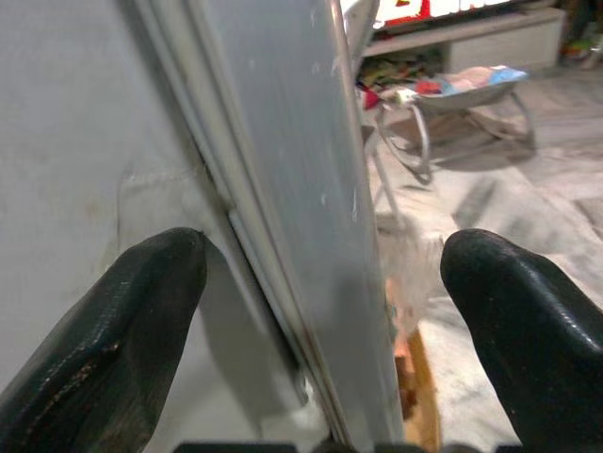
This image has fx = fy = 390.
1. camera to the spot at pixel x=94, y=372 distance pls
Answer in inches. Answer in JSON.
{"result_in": 2}
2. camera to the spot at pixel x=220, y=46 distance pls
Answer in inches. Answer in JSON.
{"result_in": 3}
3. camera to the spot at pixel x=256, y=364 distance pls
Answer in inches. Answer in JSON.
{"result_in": 5}
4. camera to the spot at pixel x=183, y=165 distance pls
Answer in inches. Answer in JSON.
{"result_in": 4}
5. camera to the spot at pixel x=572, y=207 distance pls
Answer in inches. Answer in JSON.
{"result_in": 43}
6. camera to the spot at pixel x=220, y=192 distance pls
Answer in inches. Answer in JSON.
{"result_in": 4}
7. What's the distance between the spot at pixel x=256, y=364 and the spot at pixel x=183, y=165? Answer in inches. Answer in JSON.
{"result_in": 3}
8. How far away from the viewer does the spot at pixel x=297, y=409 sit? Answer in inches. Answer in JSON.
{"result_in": 7}
